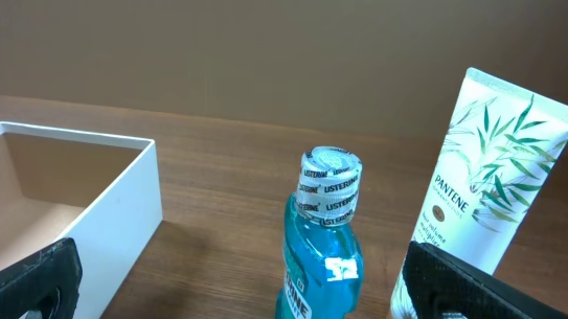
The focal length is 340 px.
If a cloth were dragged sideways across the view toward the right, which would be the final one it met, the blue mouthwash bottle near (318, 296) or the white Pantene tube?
the white Pantene tube

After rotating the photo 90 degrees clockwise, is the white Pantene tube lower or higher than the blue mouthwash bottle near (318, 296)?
lower

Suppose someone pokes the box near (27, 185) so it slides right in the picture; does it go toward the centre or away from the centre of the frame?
toward the centre

